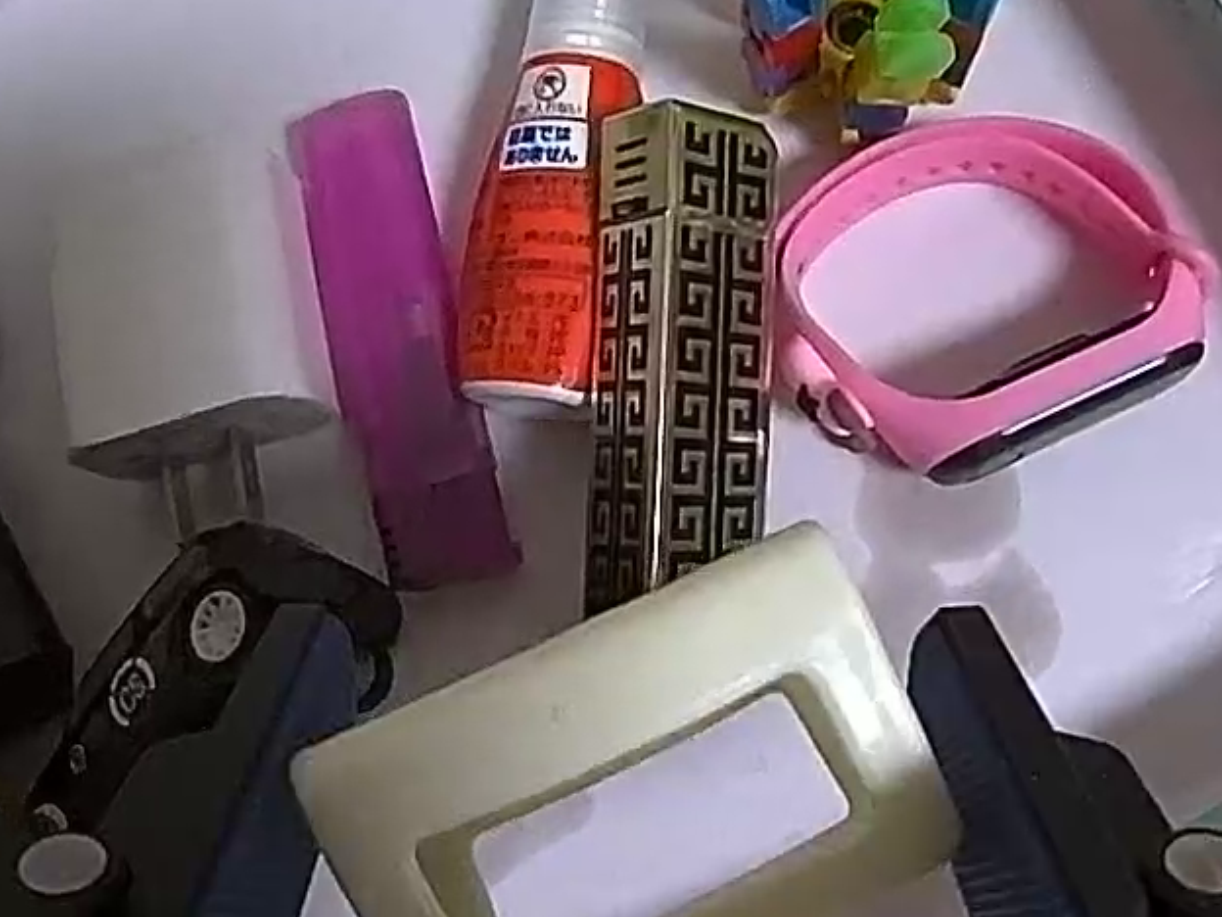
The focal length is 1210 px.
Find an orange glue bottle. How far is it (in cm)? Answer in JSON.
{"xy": [549, 234], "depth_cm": 16.9}
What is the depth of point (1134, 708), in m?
0.16
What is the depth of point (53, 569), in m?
0.19
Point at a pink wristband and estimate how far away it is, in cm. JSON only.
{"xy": [999, 292], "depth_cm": 17.8}
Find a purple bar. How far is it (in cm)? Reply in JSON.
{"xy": [402, 332], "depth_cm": 18.0}
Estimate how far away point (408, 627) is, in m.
0.18
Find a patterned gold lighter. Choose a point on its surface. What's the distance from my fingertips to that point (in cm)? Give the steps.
Where the fingertips would meet: at (628, 654), depth ≈ 12.9 cm
Patterned gold lighter: at (686, 332), depth ≈ 15.5 cm
Ahead = object depth - fingertip depth = 15.5 - 12.9 = 2.6 cm
Right of the fingertips ≈ 0.8 cm
Down from the fingertips ≈ -3.5 cm
Straight-line distance = √(ahead² + right² + down²) = √(2.6² + 0.8² + (-3.5)²) = 4.4 cm
